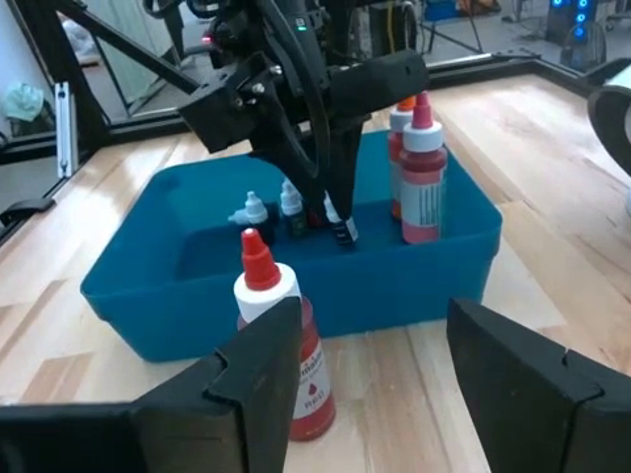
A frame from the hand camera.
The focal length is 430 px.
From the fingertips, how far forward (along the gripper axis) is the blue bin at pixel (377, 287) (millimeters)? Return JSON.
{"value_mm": 132}
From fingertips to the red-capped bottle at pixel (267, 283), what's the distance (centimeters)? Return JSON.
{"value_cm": 7.7}
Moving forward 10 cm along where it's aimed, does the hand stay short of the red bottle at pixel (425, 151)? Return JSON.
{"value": true}
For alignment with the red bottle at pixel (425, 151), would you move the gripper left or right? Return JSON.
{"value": "right"}
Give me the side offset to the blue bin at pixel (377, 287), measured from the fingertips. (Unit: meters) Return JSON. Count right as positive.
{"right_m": 0.015}
